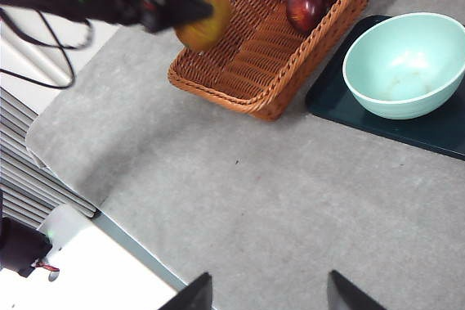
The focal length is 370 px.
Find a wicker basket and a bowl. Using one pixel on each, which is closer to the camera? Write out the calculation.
Wicker basket: at (253, 73), depth ≈ 51.8 cm
Bowl: at (405, 65), depth ≈ 41.4 cm
Compare the depths: 41.4 < 51.8
Closer to the camera: bowl
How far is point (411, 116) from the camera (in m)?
0.365
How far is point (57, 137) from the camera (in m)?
0.654
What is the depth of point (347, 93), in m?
0.444
